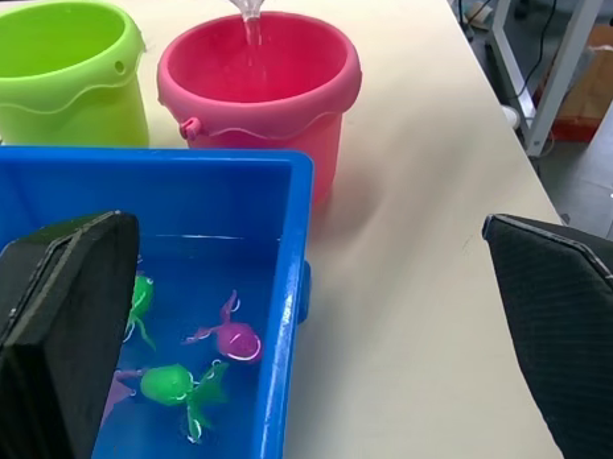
At what distance from the camera does point (382, 369) appear (mm)? 250
Depth reading at point (293, 338) (mm)? 187
How do point (577, 406) and point (307, 288) compare, which is closer to the camera? point (577, 406)
Estimate the camera's range to point (607, 379). Use mm. 68
How far does point (72, 395) lie from the point of view of this shot (mm)? 64
Tell me how far it is between point (382, 369) and point (348, 393). Use mm. 22
Guess how far point (348, 393) is from the lens. Use mm. 239
